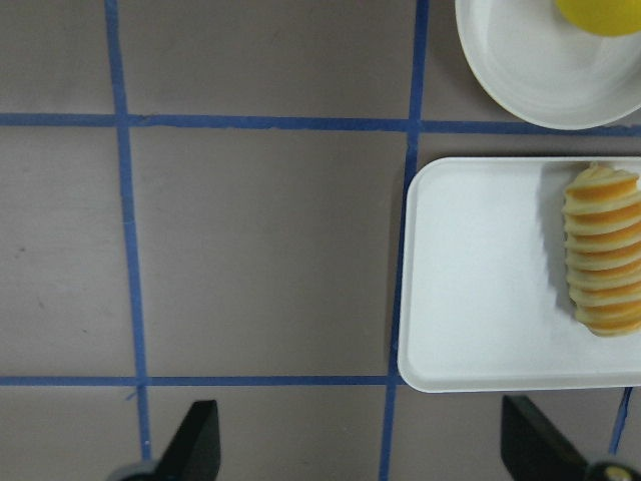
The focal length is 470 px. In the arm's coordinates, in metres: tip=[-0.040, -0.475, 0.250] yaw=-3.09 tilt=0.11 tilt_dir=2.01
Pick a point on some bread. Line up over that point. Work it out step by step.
Bread: pixel (602, 209)
Spot straight below the gripper: (323, 244)
Offset right in the image: about 0.221 m
Offset up in the image: about 0.031 m
Image right, in the arm's axes = (cos(yaw), sin(yaw)) = (cos(-3.09), sin(-3.09)) = (-0.999, -0.052)
Image up, in the arm's axes = (-sin(yaw), cos(yaw)) = (0.052, -0.999)
Move = offset right * image right + offset up * image up = 0.221 * (-0.999, -0.052) + 0.031 * (0.052, -0.999) = (-0.219, -0.042) m
Goal = tip + move = (-0.040, -0.475) + (-0.219, -0.042) = (-0.259, -0.517) m
Length of the move = sqrt((-0.219)^2 + (-0.042)^2) = 0.223 m
Lined up before the move (within 0.02 m)? 0.223 >= 0.02, so no
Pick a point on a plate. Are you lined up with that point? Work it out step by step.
Plate: pixel (559, 75)
Spot straight below the gripper: (323, 244)
Offset right in the image: about 0.195 m
Offset up in the image: about 0.137 m
Image right, in the arm's axes = (cos(yaw), sin(yaw)) = (cos(-3.09), sin(-3.09)) = (-0.999, -0.052)
Image up, in the arm's axes = (-sin(yaw), cos(yaw)) = (0.052, -0.999)
Move = offset right * image right + offset up * image up = 0.195 * (-0.999, -0.052) + 0.137 * (0.052, -0.999) = (-0.188, -0.147) m
Goal = tip + move = (-0.040, -0.475) + (-0.188, -0.147) = (-0.228, -0.622) m
Length of the move = sqrt((-0.188)^2 + (-0.147)^2) = 0.239 m
Lined up (within 0.02 m)? 0.239 >= 0.02, so no
